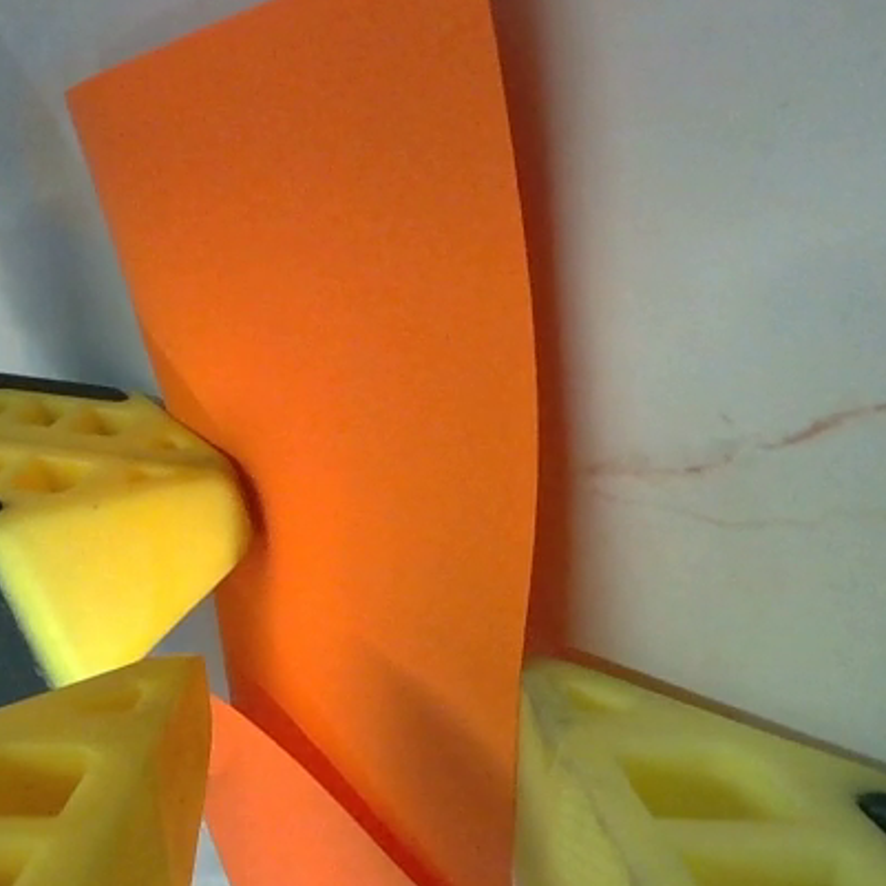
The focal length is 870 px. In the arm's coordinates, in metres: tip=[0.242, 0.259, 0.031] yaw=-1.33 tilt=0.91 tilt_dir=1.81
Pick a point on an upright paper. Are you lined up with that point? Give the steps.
Upright paper: at (347, 365)
Spot straight below the gripper: (450, 641)
Error right in the picture ≈ -0.020 m
Error up in the picture ≈ 0.029 m
Picture right, in the arm's axes = (cos(yaw), sin(yaw)) = (cos(-1.33), sin(-1.33)) = (0.238, -0.971)
Picture up, in the arm's axes = (-sin(yaw), cos(yaw)) = (0.971, 0.238)
Move = error right × picture right + error up × picture up = -0.020 × (0.238, -0.971) + 0.029 × (0.971, 0.238) = (0.023, 0.026) m
New position = tip + move = (0.242, 0.259) + (0.023, 0.026) = (0.265, 0.285) m
Length of the move = √(0.023² + 0.026²) = 0.035 m
Lined up (within 0.02 m)? 0.035 ≥ 0.02, so no
